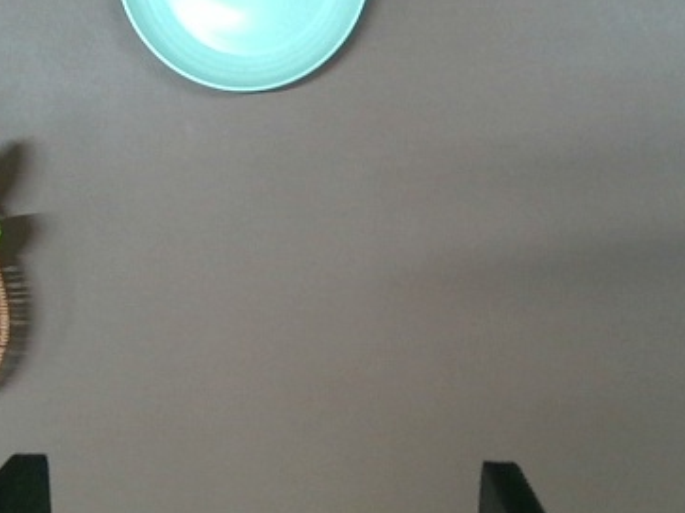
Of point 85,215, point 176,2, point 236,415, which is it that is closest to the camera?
point 176,2

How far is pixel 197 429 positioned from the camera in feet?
2.168

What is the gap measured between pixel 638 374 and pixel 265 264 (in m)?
0.344

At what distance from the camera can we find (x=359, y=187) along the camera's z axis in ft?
2.025

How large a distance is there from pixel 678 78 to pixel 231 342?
0.437 metres

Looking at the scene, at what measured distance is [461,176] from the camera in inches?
24.33

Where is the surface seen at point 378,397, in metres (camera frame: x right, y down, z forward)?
(0.031, 0.125, 0.659)

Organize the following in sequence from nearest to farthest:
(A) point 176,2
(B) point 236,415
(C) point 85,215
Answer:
(A) point 176,2
(C) point 85,215
(B) point 236,415

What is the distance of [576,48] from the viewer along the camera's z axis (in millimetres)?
598

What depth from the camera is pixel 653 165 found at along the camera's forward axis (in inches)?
24.45

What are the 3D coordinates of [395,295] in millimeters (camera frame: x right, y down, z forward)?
(45, 33, 639)

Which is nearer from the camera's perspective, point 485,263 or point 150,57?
point 150,57

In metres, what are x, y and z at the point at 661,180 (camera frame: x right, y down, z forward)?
(0.268, -0.065, 0.624)

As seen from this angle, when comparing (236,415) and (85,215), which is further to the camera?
(236,415)

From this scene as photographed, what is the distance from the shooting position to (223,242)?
62.4cm

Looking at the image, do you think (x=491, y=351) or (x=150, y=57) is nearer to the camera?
(x=150, y=57)

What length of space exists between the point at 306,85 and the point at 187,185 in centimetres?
13.0

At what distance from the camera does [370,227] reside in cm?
62.5

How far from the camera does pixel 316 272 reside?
63.2 centimetres

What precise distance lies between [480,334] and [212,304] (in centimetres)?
23.5

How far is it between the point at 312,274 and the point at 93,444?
0.838ft

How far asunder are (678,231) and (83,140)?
0.510 meters

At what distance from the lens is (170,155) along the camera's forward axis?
606mm
